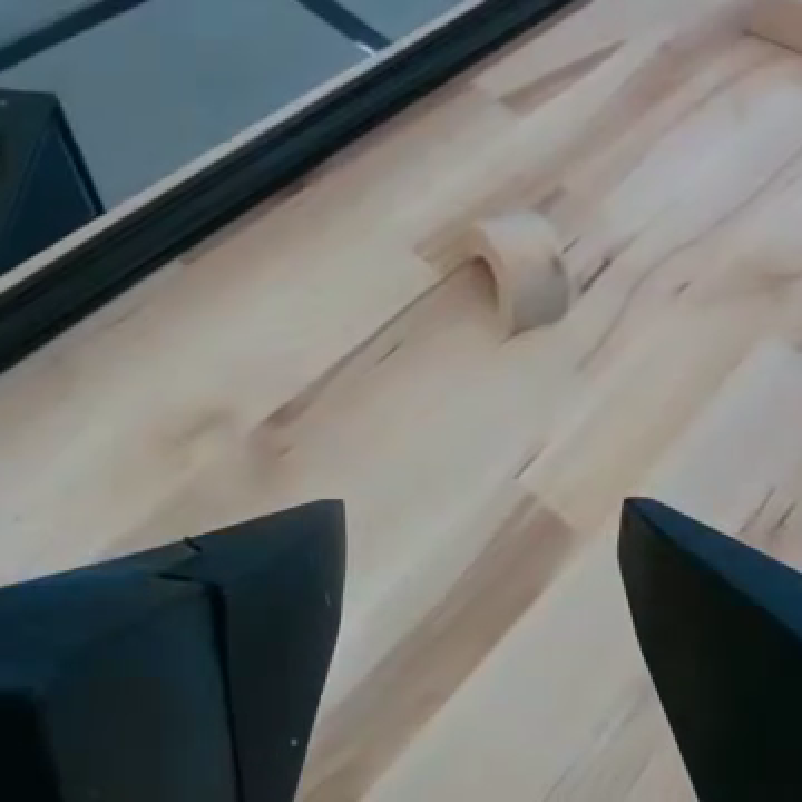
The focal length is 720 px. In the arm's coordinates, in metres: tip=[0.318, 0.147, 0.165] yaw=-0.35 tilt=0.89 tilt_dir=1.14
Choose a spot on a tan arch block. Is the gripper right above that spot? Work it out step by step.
Tan arch block: at (522, 266)
Where the gripper would land: (399, 711)
Gap right in the picture: about 0.051 m
Gap up in the picture: about 0.187 m
Picture right, in the arm's axes = (cos(yaw), sin(yaw)) = (cos(-0.35), sin(-0.35)) = (0.939, -0.343)
Picture up, in the arm's axes = (-sin(yaw), cos(yaw)) = (0.343, 0.939)
Move = gap right * picture right + gap up * picture up = 0.051 * (0.939, -0.343) + 0.187 * (0.343, 0.939) = (0.112, 0.158) m
Target = tip + move = (0.318, 0.147) + (0.112, 0.158) = (0.430, 0.305) m
Length of the move = sqrt(0.112^2 + 0.158^2) = 0.194 m
Lined up (within 0.02 m)? 0.194 >= 0.02, so no
